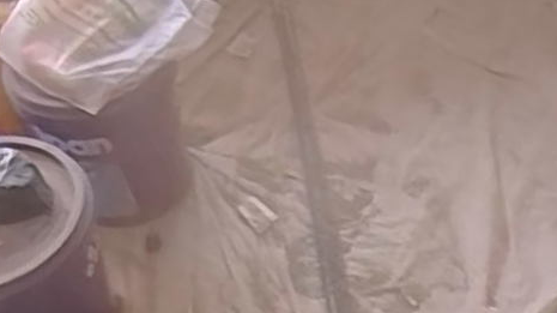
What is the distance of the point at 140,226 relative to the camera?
1.50 meters

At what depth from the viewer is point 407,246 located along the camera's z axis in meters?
1.47

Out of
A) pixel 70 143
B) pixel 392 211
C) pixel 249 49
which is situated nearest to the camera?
pixel 70 143

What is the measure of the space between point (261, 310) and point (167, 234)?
10.04 inches

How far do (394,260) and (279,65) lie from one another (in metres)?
0.61

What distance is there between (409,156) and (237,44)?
1.750 ft

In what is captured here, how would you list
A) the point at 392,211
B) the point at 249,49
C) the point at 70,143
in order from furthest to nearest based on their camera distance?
the point at 249,49 → the point at 392,211 → the point at 70,143

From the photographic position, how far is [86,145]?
1333 mm

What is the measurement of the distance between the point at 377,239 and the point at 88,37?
661mm

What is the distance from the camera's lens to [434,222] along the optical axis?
150.5 centimetres

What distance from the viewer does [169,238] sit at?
4.923ft

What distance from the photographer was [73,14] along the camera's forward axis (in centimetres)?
131.7

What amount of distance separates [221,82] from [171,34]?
452mm

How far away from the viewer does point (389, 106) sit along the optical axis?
1.69 m

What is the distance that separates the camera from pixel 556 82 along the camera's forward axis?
5.629ft

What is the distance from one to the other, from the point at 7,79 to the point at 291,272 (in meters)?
0.63

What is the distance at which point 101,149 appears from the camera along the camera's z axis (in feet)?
4.40

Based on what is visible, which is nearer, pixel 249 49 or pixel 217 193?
pixel 217 193

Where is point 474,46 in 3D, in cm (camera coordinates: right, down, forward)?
(47.3, -26.3, 181.9)

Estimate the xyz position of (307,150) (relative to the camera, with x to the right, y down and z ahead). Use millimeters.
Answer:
(64, -12, 1662)

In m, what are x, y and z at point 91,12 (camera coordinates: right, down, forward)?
(-0.319, -0.245, 1.316)

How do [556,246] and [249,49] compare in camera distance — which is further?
[249,49]
